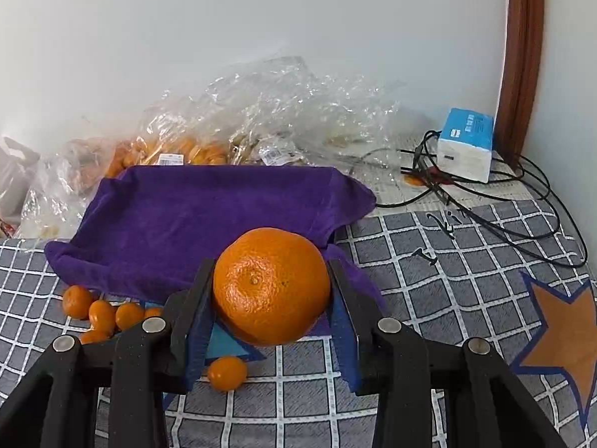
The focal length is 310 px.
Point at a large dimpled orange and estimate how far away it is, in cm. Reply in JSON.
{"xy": [272, 286], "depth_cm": 9.1}
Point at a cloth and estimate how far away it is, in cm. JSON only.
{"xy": [206, 213], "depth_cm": 40.7}
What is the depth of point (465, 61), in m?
0.447
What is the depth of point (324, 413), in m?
0.195
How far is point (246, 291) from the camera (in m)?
0.091
